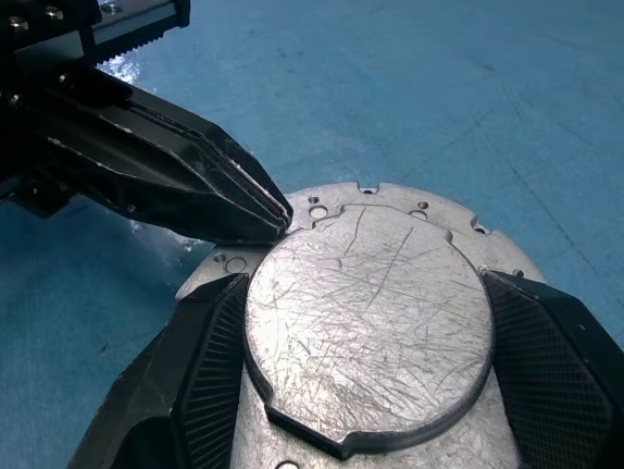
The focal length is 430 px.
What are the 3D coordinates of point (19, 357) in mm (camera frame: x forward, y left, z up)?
(136, 93, -39)

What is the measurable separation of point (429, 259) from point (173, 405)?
0.065 metres

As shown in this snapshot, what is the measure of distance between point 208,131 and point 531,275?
90 mm

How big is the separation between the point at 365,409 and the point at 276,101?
18.0 centimetres

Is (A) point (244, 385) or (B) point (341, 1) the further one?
(B) point (341, 1)

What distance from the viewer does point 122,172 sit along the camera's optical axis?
0.101m

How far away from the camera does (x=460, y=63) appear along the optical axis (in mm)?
246

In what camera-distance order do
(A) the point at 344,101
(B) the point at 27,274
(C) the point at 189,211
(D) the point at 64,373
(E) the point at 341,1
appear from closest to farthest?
(C) the point at 189,211, (D) the point at 64,373, (B) the point at 27,274, (A) the point at 344,101, (E) the point at 341,1

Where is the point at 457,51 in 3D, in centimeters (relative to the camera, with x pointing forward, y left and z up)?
(25.4, -8.6, 10.9)

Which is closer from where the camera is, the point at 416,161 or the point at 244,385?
the point at 244,385

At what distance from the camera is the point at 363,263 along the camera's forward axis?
0.099 metres

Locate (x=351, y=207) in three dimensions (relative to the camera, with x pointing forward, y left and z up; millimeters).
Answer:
(112, -10, 7)

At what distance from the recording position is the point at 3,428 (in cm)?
12.3

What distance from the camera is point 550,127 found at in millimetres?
211

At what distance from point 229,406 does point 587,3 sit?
1.173 feet

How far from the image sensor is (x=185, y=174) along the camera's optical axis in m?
0.102

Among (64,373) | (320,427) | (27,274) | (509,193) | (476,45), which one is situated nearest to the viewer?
(320,427)

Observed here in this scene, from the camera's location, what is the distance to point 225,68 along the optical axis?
24.6 cm

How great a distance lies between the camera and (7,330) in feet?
0.466

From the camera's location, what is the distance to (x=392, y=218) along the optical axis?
109 millimetres

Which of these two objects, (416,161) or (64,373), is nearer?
(64,373)

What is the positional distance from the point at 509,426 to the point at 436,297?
28 mm

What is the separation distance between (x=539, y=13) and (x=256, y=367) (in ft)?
1.018
